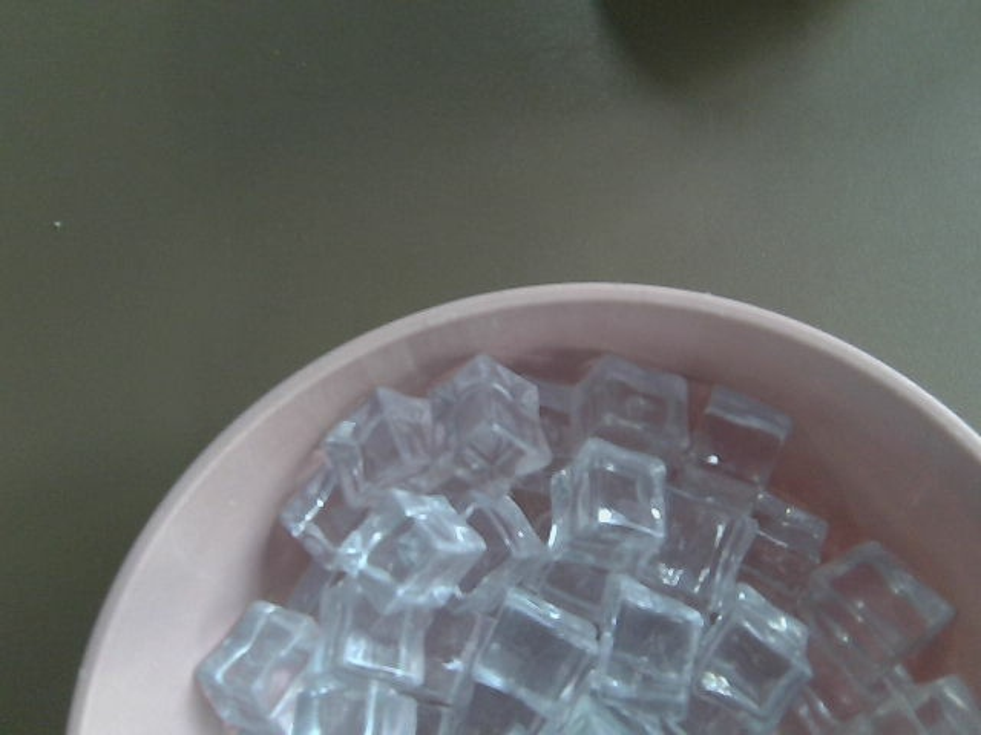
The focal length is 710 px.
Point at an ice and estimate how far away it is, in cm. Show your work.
Position in the image: (250, 677)
Edges: (212, 652), (301, 681)
Size in the image = sqrt((301 - 212)**2 + (681 - 652)**2) = 94 px
Physical size ~ 2.2 cm
Depth = focal length * physical size / size in the image = 710 * 2.2 / 94 = 16.6 cm
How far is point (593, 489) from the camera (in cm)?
17.4
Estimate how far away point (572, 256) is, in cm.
23.1
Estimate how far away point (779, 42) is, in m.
0.230
